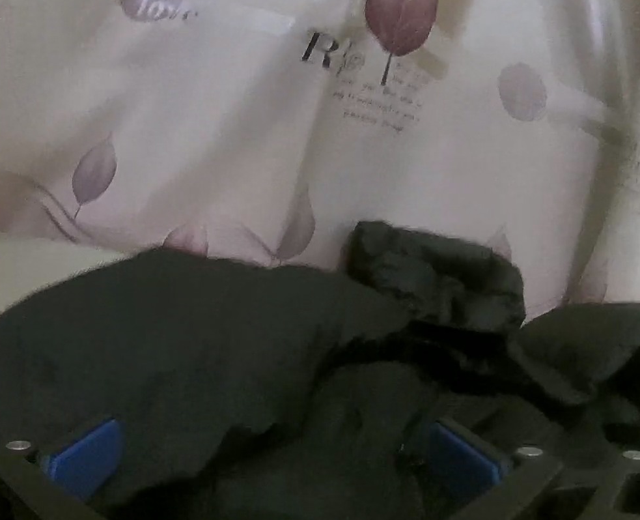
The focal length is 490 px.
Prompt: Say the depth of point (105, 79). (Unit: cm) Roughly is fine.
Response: about 48 centimetres

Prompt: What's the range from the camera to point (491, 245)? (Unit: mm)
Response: about 608 millimetres

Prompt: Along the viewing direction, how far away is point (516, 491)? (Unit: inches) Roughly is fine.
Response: about 3 inches

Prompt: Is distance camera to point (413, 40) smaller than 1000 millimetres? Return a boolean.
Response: true

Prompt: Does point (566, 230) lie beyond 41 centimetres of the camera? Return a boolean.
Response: true

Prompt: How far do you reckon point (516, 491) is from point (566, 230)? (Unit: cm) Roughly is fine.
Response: about 63 centimetres

